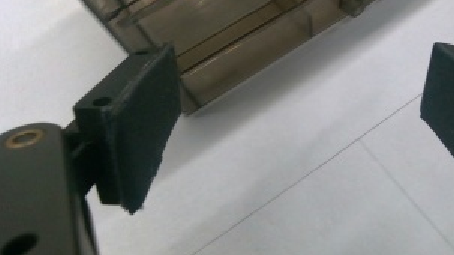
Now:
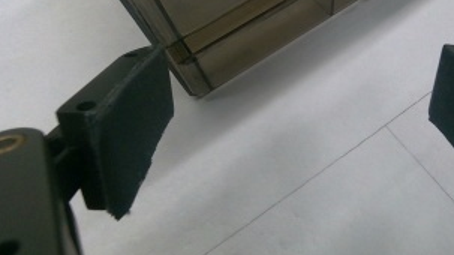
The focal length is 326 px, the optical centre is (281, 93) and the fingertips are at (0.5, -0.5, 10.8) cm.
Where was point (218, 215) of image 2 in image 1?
[199, 222]
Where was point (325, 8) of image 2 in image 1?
[305, 30]
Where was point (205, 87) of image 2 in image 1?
[193, 105]
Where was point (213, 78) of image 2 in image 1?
[200, 97]
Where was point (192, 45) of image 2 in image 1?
[181, 65]
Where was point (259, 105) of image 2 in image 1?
[242, 121]
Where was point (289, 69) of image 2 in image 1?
[271, 88]
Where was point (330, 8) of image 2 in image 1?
[308, 31]
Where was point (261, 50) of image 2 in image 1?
[246, 70]
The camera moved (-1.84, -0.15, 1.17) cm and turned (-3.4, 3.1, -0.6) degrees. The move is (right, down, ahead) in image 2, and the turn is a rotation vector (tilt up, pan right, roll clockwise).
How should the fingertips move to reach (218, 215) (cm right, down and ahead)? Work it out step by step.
In image 1: (199, 222)
Lens distortion: small
With the camera's turn undone = (199, 222) rotated by (3.4, -3.1, 0.6) degrees = (181, 201)
Parallax in x = 181 - 218 = -37 px
Pixels from centre = 181 - 281 = -100 px
Depth = (focal length · move right - pixels from centre · move ahead) / parallax = (326 · (-1.84) - (-100) · 1.17) / (-37) = (-599.84 - (-117)) / (-37) = -482.84 / (-37) = 13.0 cm
Right of the camera = (x - centre x) · depth / focal length = (218 - 281) · 13.0 / 326 = -2.5 cm
Down from the camera = (y - centre y) · depth / focal length = (215 - 93) · 13.0 / 326 = 4.9 cm
From the fingertips = (right, down, depth) - fingertips = (-2.5, 4.9, 13.0) - (0.5, -0.5, 10.8) = (-3.0, 5.4, 2.2) cm
Between the fingers? no
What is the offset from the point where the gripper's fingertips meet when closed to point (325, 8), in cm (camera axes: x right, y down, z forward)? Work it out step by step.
In image 1: (305, 30)
Lens distortion: small
With the camera's turn undone = (305, 30) rotated by (3.4, -3.1, 0.6) degrees = (288, 10)
Parallax in x = 288 - 325 = -37 px
Pixels from centre = 288 - 281 = 7 px
Depth = (focal length · move right - pixels from centre · move ahead) / parallax = (326 · (-1.84) - 7 · 1.17) / (-37) = (-599.84 - 8.19) / (-37) = -608.03 / (-37) = 16.4 cm
Right of the camera = (x - centre x) · depth / focal length = (325 - 281) · 16.4 / 326 = 2.2 cm
Down from the camera = (y - centre y) · depth / focal length = (8 - 93) · 16.4 / 326 = -4.3 cm
From the fingertips = (right, down, depth) - fingertips = (2.2, -4.3, 16.4) - (0.5, -0.5, 10.8) = (1.7, -3.8, 5.6) cm
Between the fingers? no
